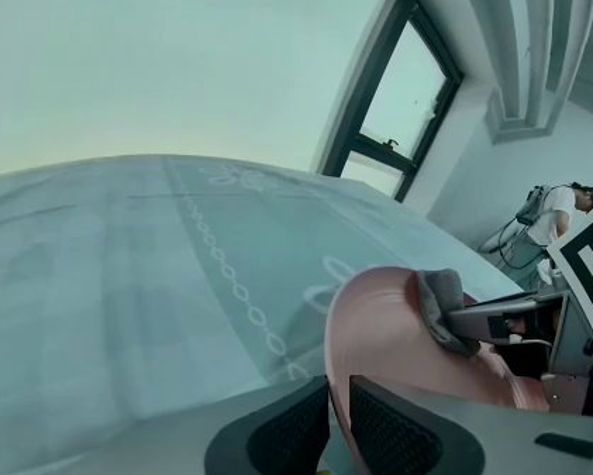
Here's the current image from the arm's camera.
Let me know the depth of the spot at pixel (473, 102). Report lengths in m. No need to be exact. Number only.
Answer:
1.19
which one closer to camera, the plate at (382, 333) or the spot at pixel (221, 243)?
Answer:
plate at (382, 333)
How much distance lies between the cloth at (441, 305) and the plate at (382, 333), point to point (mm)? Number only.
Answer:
85
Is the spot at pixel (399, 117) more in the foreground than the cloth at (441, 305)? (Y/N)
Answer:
N
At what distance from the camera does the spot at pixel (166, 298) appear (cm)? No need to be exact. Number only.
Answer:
15
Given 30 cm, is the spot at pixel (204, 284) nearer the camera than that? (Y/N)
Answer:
Y
